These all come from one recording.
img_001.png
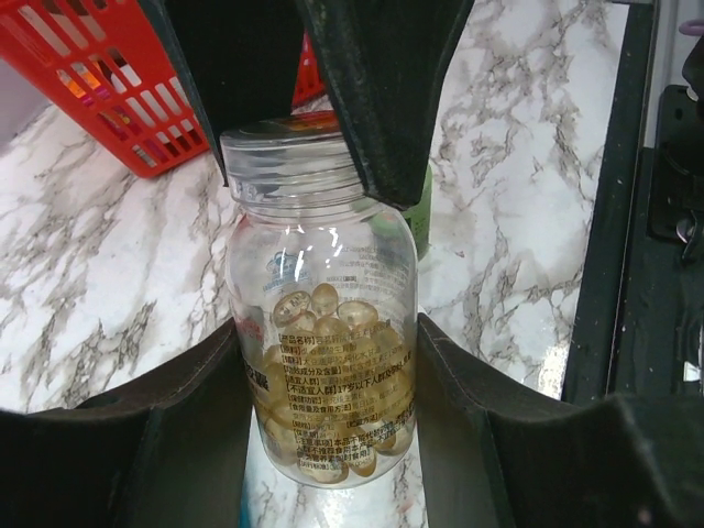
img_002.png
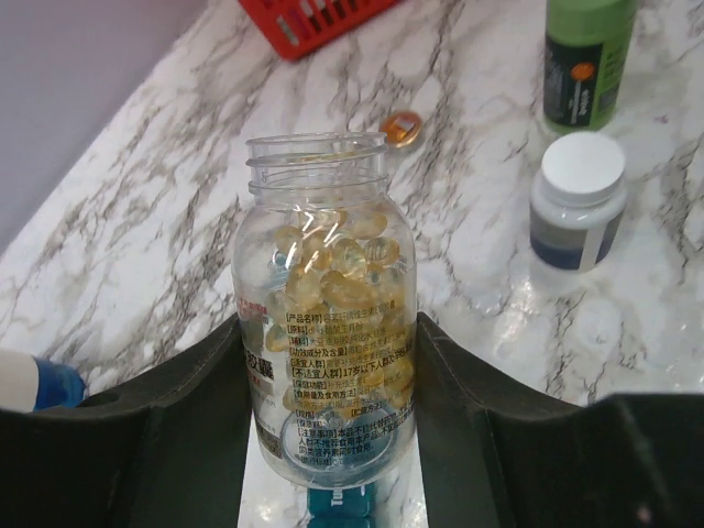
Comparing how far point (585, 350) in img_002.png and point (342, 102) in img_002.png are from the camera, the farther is point (342, 102) in img_002.png.
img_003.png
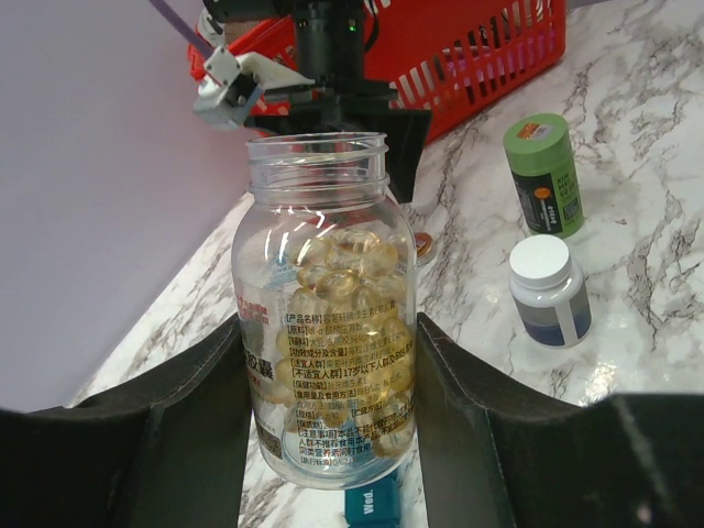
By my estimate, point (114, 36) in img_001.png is 35.0 cm from the camera.
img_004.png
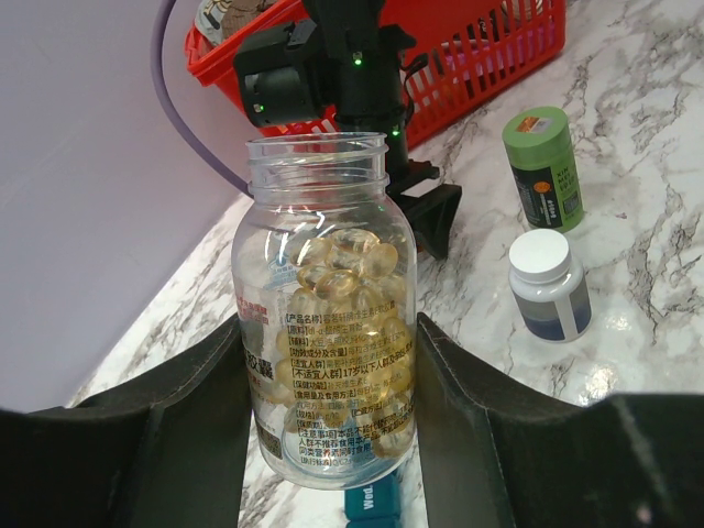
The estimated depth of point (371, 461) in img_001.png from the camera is 11.6 cm.
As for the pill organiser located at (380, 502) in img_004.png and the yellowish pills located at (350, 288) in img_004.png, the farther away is the pill organiser.
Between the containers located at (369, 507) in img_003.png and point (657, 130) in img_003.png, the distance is 43.9 cm.
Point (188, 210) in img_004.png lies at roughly 71.4 cm from the camera.
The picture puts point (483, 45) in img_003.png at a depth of 52.3 cm.
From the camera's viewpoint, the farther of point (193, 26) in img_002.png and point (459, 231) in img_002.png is point (193, 26) in img_002.png.
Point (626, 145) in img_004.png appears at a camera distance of 42.1 cm.
